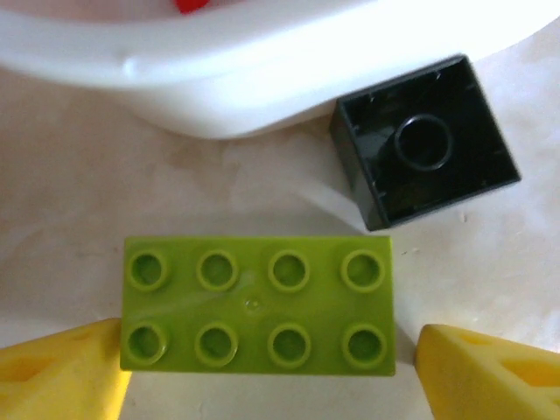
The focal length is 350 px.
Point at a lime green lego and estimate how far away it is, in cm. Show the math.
Pixel: (258, 307)
Edges: (122, 306), (393, 306)
Size in pixels = 393 - 122 = 271 px
Real size ≈ 6.1 cm
Distance from the camera = focal length * real size / size in pixels = 350 * 6.1 / 271 = 7.9 cm
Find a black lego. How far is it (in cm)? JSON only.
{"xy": [424, 141], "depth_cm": 7.9}
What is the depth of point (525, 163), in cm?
9.7
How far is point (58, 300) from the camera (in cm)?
10.1
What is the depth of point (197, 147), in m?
0.103
